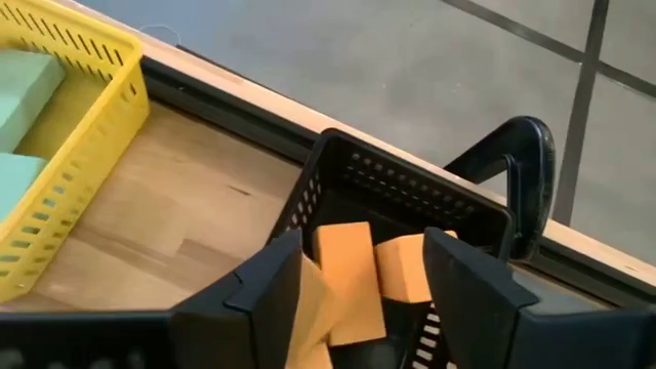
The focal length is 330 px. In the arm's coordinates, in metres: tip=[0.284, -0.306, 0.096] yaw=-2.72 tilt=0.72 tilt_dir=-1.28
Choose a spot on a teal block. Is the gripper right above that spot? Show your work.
Teal block: at (31, 70)
Spot straight below the gripper: (339, 266)
Gap right in the image ~ -0.184 m
Gap up in the image ~ 0.111 m
Image right, in the arm's axes = (cos(yaw), sin(yaw)) = (cos(-2.72), sin(-2.72)) = (-0.912, -0.409)
Image up, in the arm's axes = (-sin(yaw), cos(yaw)) = (0.409, -0.912)
Move = gap right * image right + gap up * image up = -0.184 * (-0.912, -0.409) + 0.111 * (0.409, -0.912) = (0.213, -0.026) m
New position = tip + move = (0.284, -0.306) + (0.213, -0.026) = (0.497, -0.332) m
Length of the move = sqrt(0.213**2 + (-0.026)**2) = 0.215 m
Lined up (within 0.02 m)? 0.215 >= 0.02, so no
